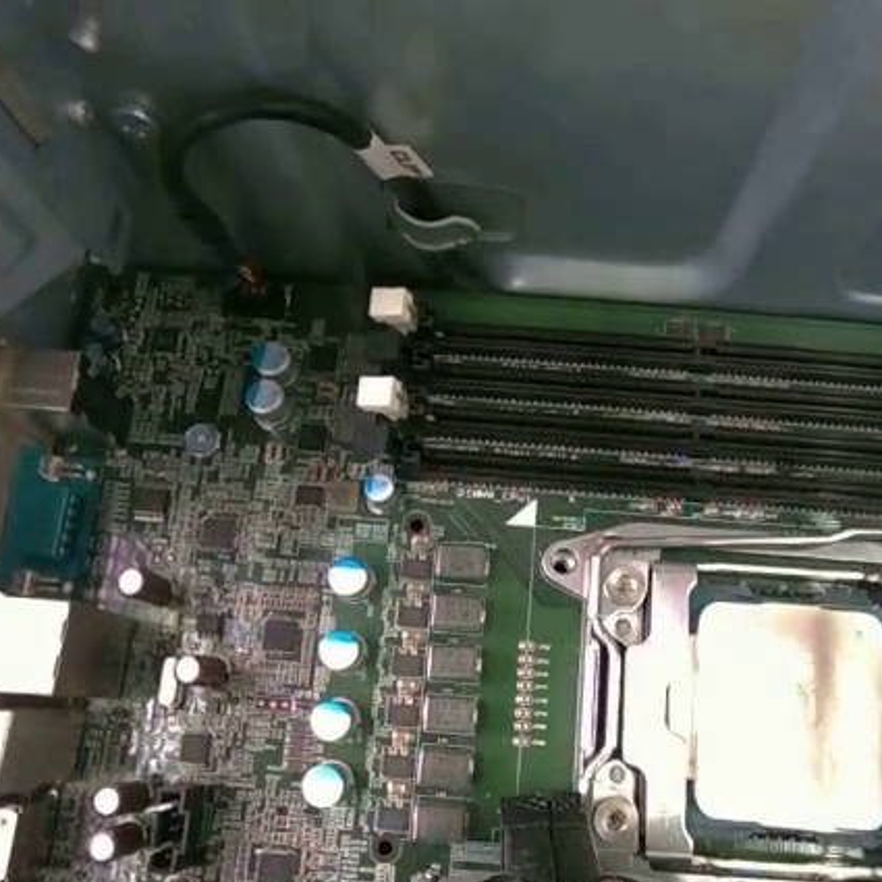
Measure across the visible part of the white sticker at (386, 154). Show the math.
Real size: about 1.0 cm
Edges: (371, 139), (409, 177)
Apparent size = sqrt((409 - 371)^2 + (177 - 139)^2) = 54 px
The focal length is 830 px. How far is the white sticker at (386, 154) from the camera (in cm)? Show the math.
Depth = focal length * real size / apparent size = 830 * 1.0 / 54 = 15.4 cm
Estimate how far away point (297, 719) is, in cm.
16.9
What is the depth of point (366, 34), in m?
0.126
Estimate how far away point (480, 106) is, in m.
0.140
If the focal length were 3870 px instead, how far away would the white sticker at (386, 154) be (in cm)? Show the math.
Depth = focal length * real size / apparent size = 3870 * 1.0 / 54 = 71.7 cm
